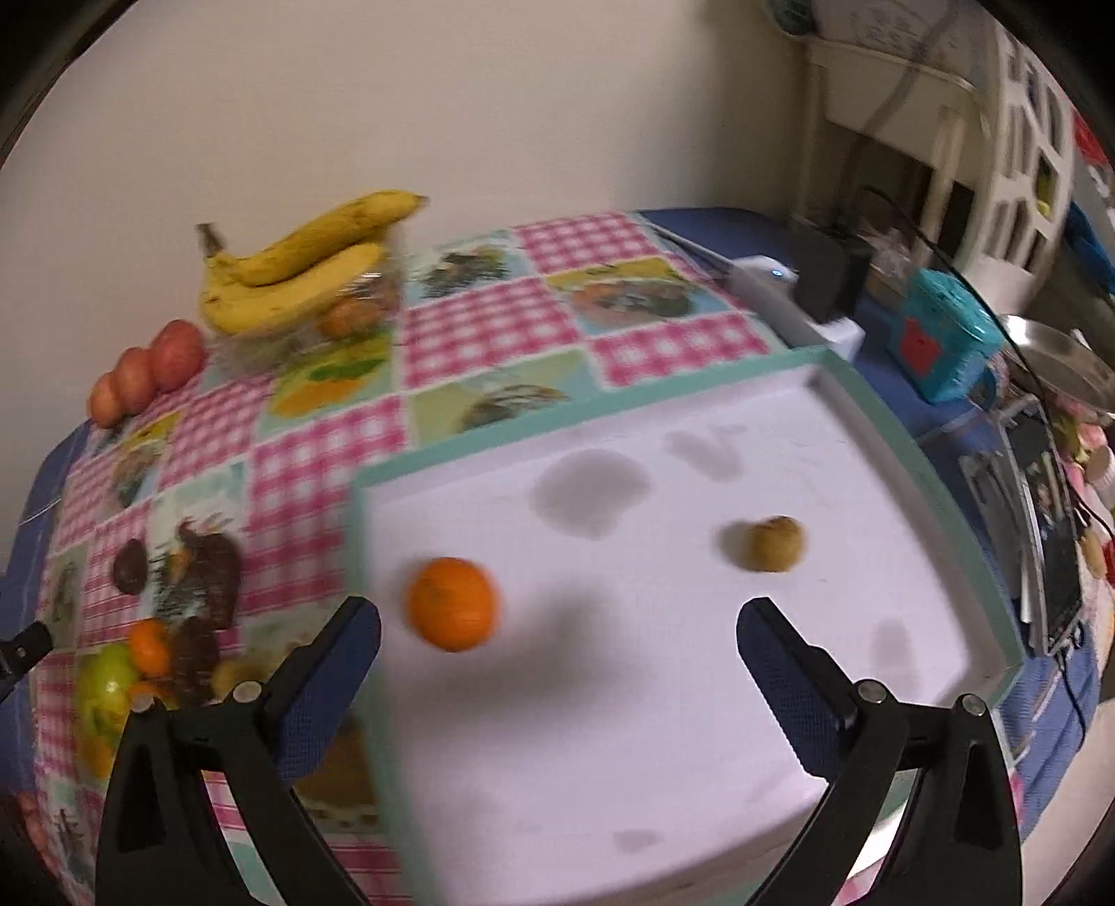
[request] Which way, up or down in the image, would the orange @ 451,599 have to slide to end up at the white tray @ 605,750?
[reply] down
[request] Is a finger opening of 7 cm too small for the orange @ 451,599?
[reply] no
